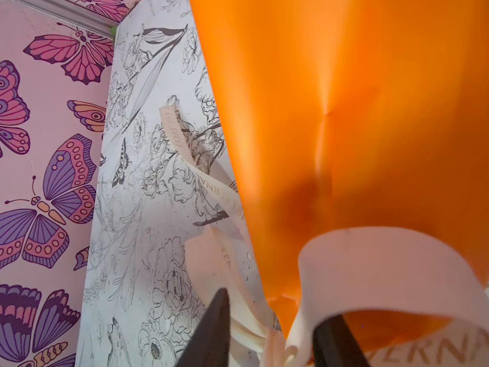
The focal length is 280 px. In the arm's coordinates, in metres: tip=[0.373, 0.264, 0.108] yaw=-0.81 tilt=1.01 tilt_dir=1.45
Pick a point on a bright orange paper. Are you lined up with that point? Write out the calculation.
Bright orange paper: at (367, 19)
Going straight down, the gripper lands at: (383, 268)
Gap right in the image ≈ 0.045 m, ignoring height (the point only appears left of the landing spot because of the viewpoint)
Gap up in the image ≈ 0.081 m
Image right, in the arm's axes = (cos(yaw), sin(yaw)) = (cos(-0.81), sin(-0.81)) = (0.689, -0.724)
Image up, in the arm's axes = (-sin(yaw), cos(yaw)) = (0.724, 0.689)
Move = gap right * image right + gap up * image up = 0.045 * (0.689, -0.724) + 0.081 * (0.724, 0.689) = (0.090, 0.023) m
Goal = tip + move = (0.373, 0.264) + (0.090, 0.023) = (0.463, 0.287) m
Distance to move = sqrt(0.090^2 + 0.023^2) = 0.093 m
Lined up (within 0.02 m)? 0.093 >= 0.02, so no
